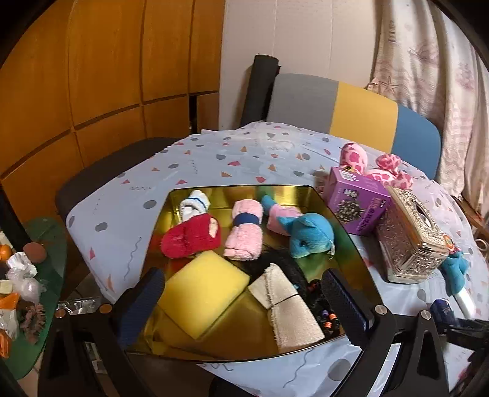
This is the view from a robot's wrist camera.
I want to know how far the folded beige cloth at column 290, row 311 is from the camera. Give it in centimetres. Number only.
17.3
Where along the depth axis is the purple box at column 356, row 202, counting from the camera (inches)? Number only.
11.0
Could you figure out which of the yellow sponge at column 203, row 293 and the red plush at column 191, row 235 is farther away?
red plush
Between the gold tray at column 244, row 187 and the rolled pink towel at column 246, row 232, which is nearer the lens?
rolled pink towel
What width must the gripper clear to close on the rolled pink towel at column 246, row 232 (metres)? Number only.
0.045
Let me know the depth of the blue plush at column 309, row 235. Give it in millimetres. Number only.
246
